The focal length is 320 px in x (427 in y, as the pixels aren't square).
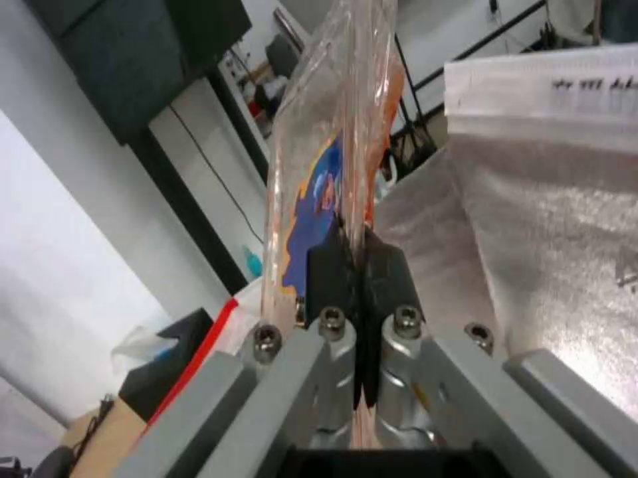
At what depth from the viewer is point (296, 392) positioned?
0.07m

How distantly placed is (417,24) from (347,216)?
2689 millimetres

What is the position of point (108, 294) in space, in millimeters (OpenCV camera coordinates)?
(-501, 98, 759)

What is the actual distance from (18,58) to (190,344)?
21.35 inches

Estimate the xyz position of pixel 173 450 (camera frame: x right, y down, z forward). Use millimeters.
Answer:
(-28, 30, 61)

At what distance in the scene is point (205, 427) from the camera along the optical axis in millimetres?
67

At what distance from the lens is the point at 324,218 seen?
0.15 metres

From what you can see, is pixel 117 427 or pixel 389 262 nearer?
pixel 389 262

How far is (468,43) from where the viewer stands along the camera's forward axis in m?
2.46

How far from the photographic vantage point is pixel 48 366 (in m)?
0.89

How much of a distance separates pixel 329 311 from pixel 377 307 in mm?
16

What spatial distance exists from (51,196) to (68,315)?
0.883ft

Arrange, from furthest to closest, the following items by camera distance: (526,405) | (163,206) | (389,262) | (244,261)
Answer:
(244,261), (163,206), (389,262), (526,405)

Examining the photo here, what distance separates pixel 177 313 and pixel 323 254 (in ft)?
2.65

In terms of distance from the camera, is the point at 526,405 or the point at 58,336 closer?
the point at 526,405

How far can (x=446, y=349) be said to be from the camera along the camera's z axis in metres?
0.08

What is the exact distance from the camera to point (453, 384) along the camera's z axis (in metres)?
0.07

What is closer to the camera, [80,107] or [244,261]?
[80,107]

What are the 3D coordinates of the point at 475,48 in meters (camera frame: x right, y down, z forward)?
(1.179, -1.086, 2.424)

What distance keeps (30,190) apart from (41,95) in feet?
0.48

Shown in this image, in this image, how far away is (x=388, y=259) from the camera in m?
0.12

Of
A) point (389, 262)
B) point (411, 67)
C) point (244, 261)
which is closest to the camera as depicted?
point (389, 262)

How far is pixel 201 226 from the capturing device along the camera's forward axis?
0.83 metres
